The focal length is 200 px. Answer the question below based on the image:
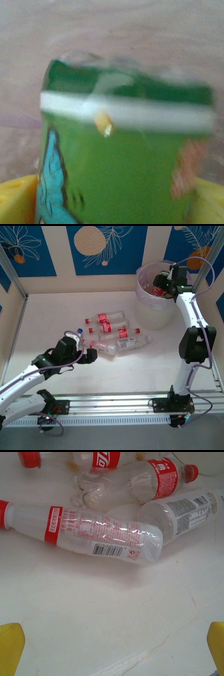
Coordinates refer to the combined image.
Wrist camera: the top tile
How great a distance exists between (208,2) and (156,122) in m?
0.072

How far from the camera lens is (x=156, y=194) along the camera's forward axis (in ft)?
0.205

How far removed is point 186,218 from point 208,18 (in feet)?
0.308

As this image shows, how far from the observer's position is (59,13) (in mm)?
117

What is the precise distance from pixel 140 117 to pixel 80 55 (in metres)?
0.100

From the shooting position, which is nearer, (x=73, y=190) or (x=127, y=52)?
(x=73, y=190)

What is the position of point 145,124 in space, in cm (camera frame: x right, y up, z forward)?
(1.0, -0.4, 6.0)

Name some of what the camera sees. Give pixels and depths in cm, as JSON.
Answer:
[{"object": "green bottle", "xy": [123, 170], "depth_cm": 5.9}]

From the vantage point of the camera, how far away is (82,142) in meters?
0.060

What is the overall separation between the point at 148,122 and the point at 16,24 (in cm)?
10.1

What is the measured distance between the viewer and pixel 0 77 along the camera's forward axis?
131mm

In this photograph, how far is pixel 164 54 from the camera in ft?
0.456

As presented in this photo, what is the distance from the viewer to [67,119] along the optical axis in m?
0.062

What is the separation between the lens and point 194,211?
0.246 ft

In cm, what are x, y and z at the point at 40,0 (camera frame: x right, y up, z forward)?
(-3.9, 6.1, 10.9)

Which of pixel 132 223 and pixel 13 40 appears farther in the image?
pixel 13 40

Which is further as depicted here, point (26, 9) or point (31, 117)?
point (31, 117)

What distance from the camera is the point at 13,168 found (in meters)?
0.164
